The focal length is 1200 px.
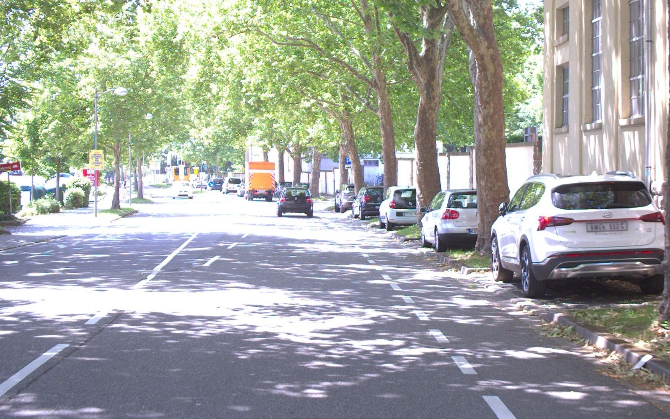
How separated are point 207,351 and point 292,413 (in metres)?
2.87

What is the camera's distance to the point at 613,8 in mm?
26781

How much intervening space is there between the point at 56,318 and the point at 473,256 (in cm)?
1156

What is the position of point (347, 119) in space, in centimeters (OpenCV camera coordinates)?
(79, -448, 6255)

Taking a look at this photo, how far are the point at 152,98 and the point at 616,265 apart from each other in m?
46.2

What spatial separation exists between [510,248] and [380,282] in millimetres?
2104

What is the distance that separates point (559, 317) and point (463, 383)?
4607mm

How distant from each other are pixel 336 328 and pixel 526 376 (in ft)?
11.2

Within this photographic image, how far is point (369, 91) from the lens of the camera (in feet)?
169

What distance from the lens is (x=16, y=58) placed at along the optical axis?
132 ft

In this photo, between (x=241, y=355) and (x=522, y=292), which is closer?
(x=241, y=355)

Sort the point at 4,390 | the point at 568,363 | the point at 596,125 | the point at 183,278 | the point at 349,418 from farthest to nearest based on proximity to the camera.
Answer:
the point at 596,125 > the point at 183,278 > the point at 568,363 > the point at 4,390 > the point at 349,418

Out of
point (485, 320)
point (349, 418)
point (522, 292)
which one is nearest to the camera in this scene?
point (349, 418)

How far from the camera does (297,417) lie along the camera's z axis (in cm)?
790

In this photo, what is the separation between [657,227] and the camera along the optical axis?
51.4 ft

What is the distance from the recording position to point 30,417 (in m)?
7.74

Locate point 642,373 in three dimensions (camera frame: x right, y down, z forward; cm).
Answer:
(254, 137, 981)

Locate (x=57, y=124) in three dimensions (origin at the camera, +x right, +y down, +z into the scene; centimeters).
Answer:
(-1377, -403, 5988)

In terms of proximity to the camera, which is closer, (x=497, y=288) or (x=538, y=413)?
(x=538, y=413)

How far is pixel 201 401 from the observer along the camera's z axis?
8.43m

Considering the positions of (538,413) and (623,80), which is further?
(623,80)

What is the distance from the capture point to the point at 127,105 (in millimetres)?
58168

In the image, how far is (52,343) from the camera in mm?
11220
